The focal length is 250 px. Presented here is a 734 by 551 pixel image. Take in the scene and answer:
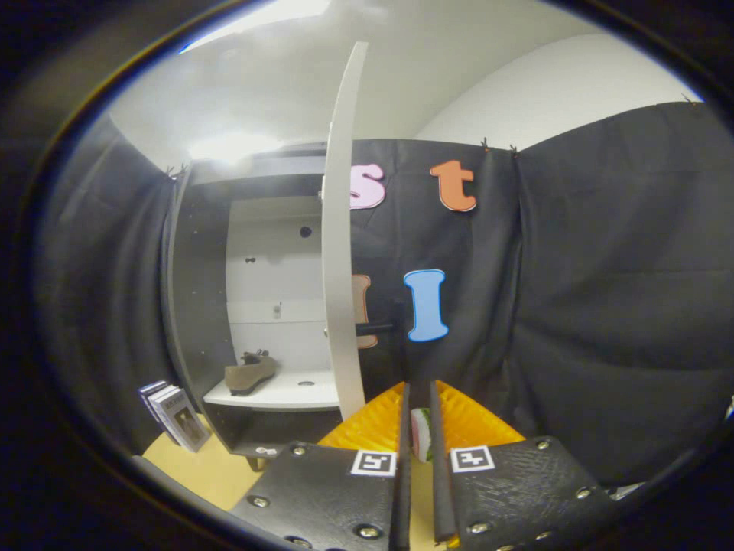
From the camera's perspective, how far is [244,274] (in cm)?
73.8

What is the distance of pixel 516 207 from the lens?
92.0 centimetres

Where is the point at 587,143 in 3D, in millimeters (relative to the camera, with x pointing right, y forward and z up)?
(761, 518, 592)

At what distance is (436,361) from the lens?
963 mm

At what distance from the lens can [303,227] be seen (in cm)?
79.3

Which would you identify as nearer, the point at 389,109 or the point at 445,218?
the point at 445,218

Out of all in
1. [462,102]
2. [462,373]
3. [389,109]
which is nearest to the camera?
[462,373]

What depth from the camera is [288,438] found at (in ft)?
1.717

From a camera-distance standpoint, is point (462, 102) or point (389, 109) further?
point (389, 109)

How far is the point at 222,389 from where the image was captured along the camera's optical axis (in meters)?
0.471

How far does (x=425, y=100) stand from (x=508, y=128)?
3.797ft

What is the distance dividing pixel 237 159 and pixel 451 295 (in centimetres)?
92.1

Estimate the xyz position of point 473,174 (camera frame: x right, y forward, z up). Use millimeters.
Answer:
(450, 963, 525)

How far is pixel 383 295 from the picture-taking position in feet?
3.199

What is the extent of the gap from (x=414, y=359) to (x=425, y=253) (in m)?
0.503

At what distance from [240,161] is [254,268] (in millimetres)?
382

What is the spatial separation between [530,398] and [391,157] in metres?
1.352

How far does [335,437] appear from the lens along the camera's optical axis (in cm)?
8.3

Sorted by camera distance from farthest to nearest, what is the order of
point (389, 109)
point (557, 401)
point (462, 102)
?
point (389, 109) > point (462, 102) > point (557, 401)

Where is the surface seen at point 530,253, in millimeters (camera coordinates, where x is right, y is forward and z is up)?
(657, 863, 111)

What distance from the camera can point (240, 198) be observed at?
2.318 ft

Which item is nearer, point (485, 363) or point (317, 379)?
point (317, 379)

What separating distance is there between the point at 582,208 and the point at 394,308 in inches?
33.13
